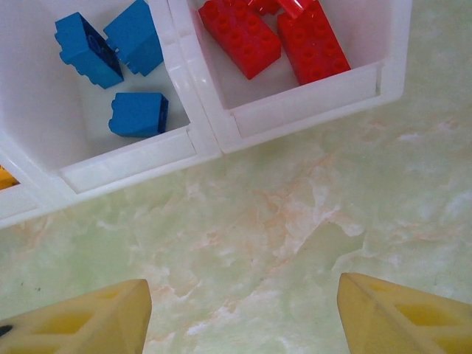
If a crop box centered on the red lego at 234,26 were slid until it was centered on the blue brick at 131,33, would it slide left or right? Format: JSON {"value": "left"}
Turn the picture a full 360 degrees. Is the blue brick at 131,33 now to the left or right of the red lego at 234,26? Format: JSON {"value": "left"}
